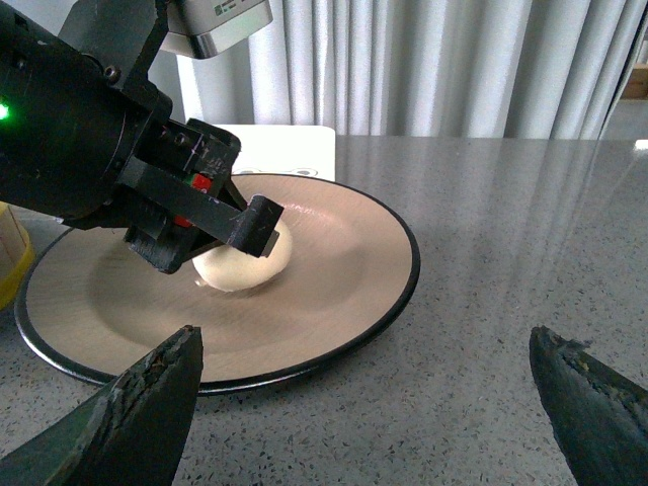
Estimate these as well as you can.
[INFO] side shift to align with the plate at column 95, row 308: Left: 135 millimeters.
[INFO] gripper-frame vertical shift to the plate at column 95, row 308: Down: 70 millimeters.
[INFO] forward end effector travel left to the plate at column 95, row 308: 99 millimeters.
